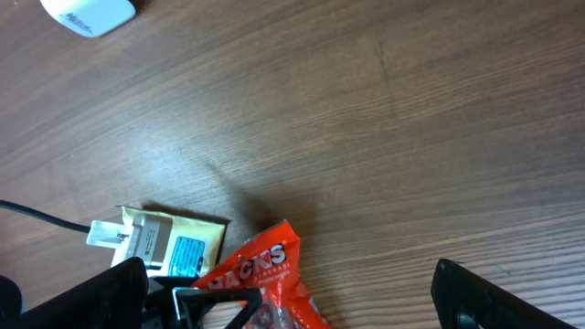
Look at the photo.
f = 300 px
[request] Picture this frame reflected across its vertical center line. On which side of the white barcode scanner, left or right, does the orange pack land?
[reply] Left.
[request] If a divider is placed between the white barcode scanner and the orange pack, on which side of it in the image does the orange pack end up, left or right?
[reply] Right.
